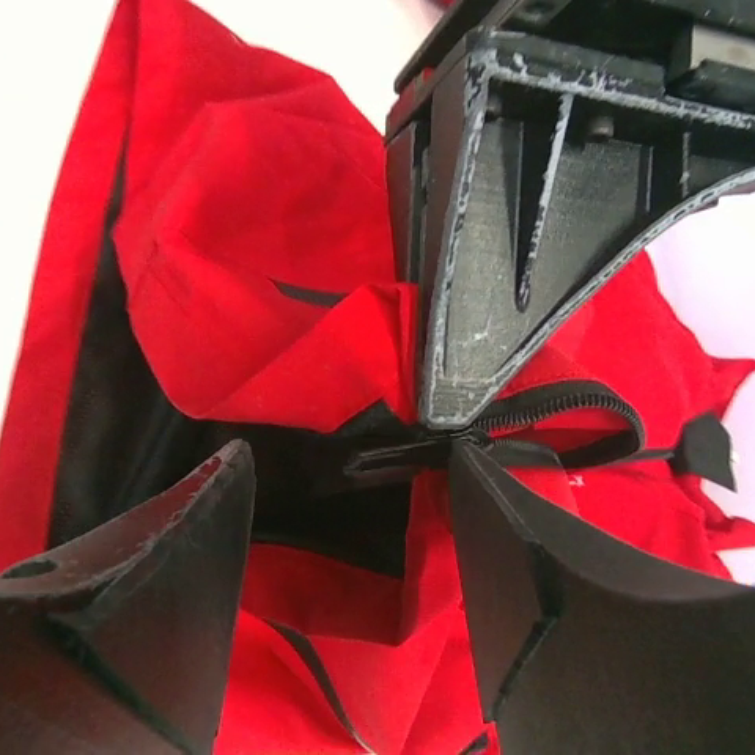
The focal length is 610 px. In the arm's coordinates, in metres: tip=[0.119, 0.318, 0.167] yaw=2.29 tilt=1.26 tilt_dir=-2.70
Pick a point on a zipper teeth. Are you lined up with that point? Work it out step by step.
Zipper teeth: at (532, 416)
Spot straight below the gripper: (126, 494)
Error right in the picture ≈ 0.035 m
Error up in the picture ≈ 0.010 m
Picture right, in the arm's axes = (cos(yaw), sin(yaw)) = (cos(2.29), sin(2.29)) = (-0.659, 0.752)
Picture up, in the arm's axes = (-sin(yaw), cos(yaw)) = (-0.752, -0.659)
Move = error right · picture right + error up · picture up = 0.035 · (-0.659, 0.752) + 0.010 · (-0.752, -0.659) = (-0.031, 0.020) m
Goal = tip + move = (0.119, 0.318) + (-0.031, 0.020) = (0.088, 0.338) m
Distance to move = √((-0.031)² + 0.020²) = 0.037 m
Lined up (within 0.02 m)? 0.037 ≥ 0.02, so no
